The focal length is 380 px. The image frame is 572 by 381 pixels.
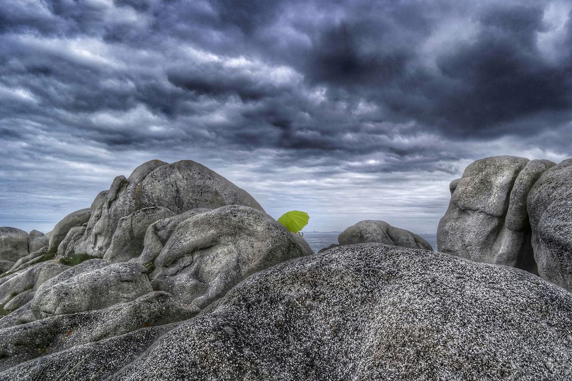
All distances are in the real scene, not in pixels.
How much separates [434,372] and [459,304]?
2122 mm

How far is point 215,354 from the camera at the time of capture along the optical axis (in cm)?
888

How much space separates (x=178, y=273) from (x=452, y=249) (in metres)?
20.2

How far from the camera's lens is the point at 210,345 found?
904 centimetres

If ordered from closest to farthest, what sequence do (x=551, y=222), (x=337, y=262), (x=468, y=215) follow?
(x=337, y=262), (x=551, y=222), (x=468, y=215)

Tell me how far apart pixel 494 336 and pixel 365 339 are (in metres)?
2.98

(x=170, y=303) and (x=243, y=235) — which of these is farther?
(x=243, y=235)

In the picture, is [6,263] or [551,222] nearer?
[551,222]

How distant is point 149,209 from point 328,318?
58.8 ft

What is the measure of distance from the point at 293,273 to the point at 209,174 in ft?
56.7

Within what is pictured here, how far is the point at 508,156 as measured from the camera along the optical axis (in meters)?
26.6

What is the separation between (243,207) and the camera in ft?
63.2

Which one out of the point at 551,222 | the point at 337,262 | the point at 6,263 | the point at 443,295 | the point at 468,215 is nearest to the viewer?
the point at 443,295

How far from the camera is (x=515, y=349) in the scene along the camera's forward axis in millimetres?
8844

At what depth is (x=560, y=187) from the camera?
18.7 metres

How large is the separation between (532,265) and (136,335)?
2412cm

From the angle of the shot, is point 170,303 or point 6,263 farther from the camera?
point 6,263

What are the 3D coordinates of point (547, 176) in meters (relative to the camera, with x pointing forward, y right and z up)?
(20.66, 14.05, 0.74)

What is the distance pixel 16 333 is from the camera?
12.2 metres

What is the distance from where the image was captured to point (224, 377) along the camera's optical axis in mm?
8523

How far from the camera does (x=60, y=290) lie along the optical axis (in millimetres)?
15273

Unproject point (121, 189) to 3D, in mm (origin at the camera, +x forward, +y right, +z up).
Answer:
(27859, -11938, 42)

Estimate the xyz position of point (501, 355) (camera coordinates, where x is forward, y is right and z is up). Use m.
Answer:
(8.64, 4.86, -3.71)
